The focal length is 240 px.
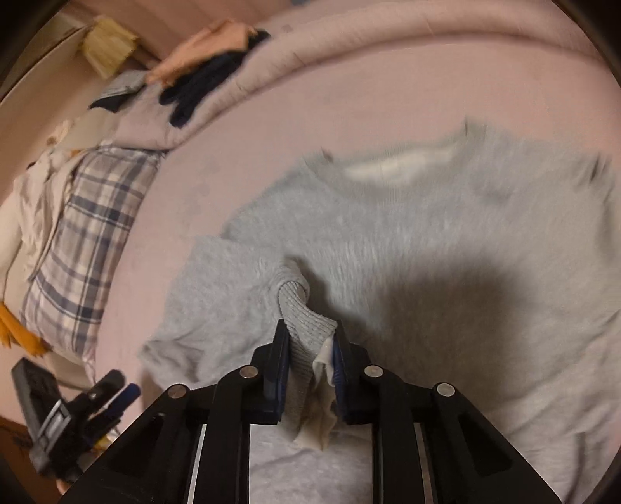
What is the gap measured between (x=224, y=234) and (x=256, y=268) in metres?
0.066

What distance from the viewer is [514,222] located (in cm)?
9.2

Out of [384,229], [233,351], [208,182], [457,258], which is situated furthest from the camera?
[208,182]

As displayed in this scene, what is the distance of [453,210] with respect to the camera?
115 millimetres

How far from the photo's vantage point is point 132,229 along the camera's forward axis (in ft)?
1.579

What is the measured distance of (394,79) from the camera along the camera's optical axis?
7.68 inches

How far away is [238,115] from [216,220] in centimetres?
25.3

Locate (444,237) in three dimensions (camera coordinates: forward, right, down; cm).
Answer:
(11.3, 7.2, -1.4)

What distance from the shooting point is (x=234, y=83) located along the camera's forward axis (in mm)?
365

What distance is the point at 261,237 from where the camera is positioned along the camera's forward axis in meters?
0.189

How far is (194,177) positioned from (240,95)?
21.0 centimetres

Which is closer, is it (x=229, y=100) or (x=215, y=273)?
(x=215, y=273)

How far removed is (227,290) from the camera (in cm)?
18.5

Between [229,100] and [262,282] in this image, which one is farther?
[229,100]

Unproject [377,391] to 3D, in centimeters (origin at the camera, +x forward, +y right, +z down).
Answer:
(7.0, 2.2, 4.3)

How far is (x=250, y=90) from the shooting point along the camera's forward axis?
373 mm

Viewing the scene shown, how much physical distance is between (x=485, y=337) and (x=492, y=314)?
0.012m
